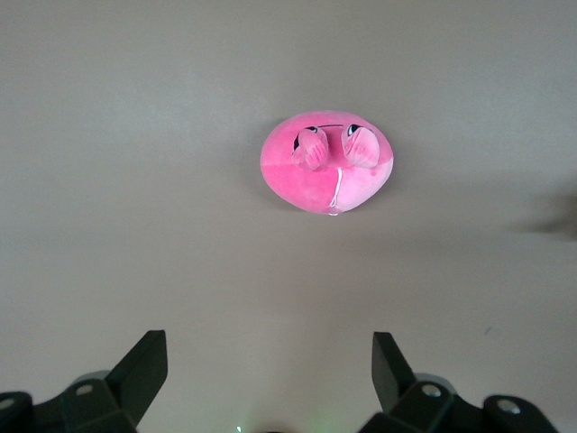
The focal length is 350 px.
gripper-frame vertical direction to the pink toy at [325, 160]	up
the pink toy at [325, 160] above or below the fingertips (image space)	above
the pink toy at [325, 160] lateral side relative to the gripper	right
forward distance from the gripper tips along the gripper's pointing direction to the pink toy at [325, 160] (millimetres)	276
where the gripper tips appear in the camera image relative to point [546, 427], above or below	above
